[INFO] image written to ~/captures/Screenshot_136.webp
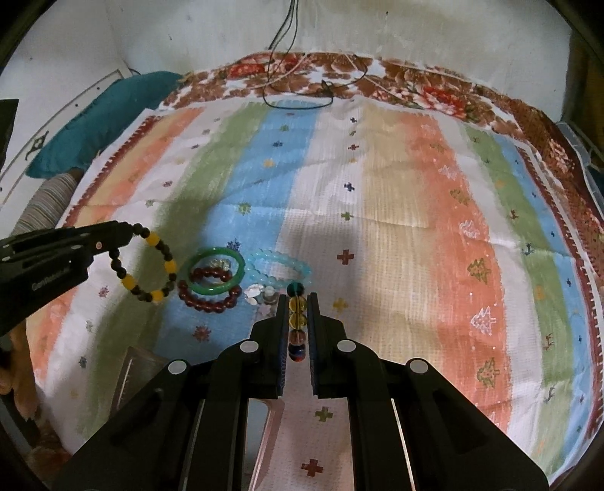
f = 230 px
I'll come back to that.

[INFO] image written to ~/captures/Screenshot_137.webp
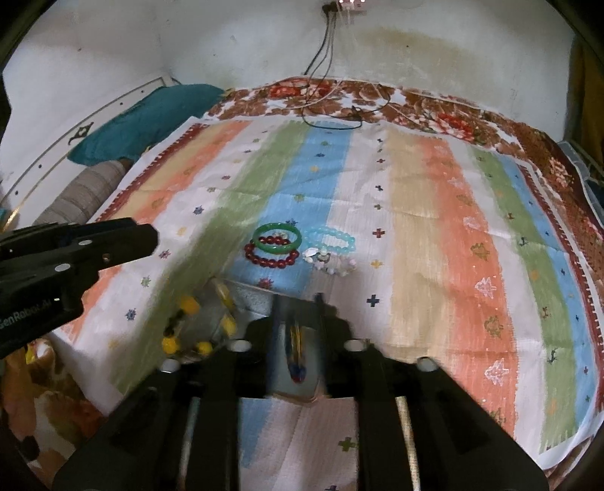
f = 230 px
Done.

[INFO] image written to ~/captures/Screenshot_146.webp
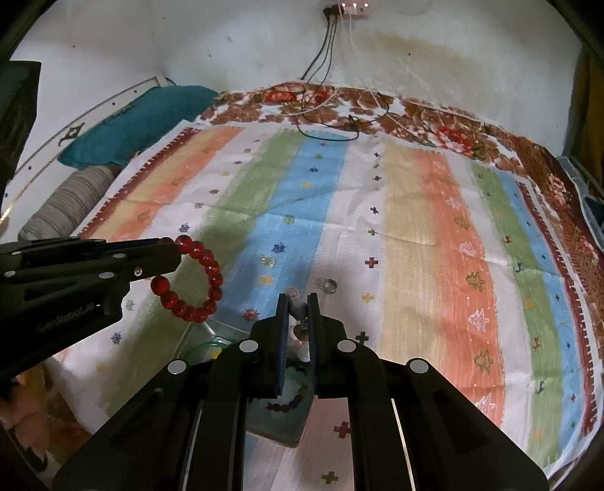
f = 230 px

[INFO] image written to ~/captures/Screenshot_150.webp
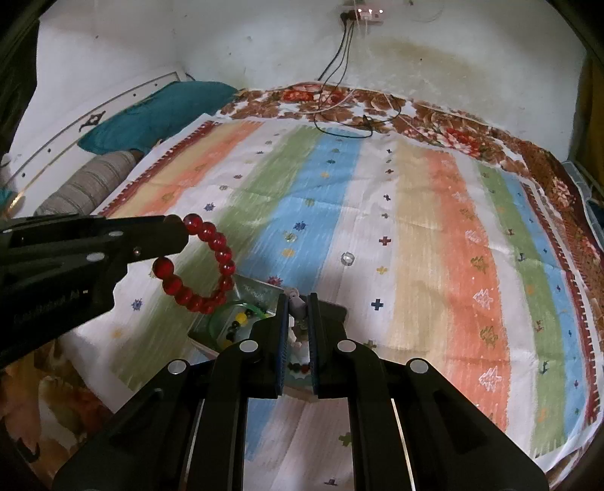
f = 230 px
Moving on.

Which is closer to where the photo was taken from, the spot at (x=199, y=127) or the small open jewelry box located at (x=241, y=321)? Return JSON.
{"answer": "small open jewelry box located at (x=241, y=321)"}
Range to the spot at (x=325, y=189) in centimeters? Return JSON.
{"answer_cm": 44.5}
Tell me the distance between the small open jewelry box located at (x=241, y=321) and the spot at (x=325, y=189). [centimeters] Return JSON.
{"answer_cm": 29.8}
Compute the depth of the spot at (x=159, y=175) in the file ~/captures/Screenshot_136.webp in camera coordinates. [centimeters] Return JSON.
{"answer_cm": 38.6}
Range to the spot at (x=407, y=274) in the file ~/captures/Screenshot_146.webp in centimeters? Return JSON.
{"answer_cm": 31.1}
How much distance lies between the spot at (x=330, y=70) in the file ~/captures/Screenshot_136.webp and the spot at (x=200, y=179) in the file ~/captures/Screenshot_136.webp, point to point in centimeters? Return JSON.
{"answer_cm": 58.8}
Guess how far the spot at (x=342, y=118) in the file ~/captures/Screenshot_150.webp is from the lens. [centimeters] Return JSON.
{"answer_cm": 71.6}
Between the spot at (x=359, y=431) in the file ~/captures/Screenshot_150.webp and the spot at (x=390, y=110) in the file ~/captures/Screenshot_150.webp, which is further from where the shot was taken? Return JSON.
{"answer": "spot at (x=390, y=110) in the file ~/captures/Screenshot_150.webp"}
